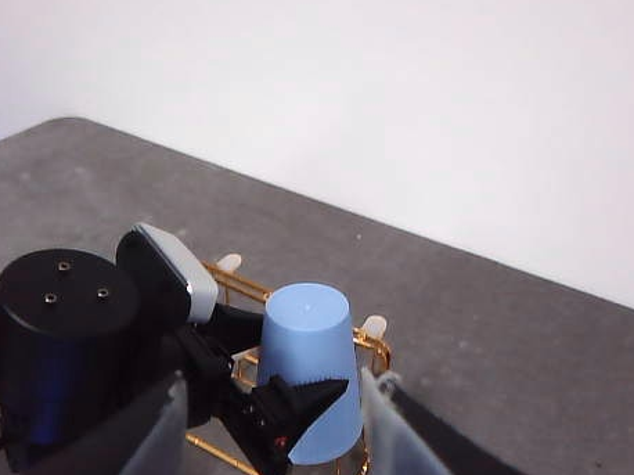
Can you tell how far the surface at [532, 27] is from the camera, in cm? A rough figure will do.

Depth: 74 centimeters.

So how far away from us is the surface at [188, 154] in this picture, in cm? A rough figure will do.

108 centimeters.

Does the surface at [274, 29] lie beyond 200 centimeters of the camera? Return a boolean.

False

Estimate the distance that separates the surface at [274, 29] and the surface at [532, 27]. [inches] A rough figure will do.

I get 13 inches.

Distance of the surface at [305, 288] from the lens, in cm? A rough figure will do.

About 40 centimeters from the camera.

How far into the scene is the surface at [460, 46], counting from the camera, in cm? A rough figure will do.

That's 79 centimeters.

